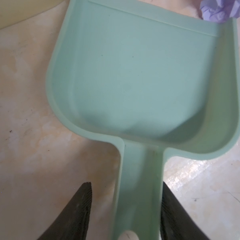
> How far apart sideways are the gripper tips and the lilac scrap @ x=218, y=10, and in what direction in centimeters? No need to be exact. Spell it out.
Nine centimetres to the right.
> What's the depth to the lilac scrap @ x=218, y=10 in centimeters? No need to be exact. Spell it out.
Thirteen centimetres.
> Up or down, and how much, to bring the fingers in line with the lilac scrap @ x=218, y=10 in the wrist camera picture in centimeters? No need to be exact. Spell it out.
Eleven centimetres up.
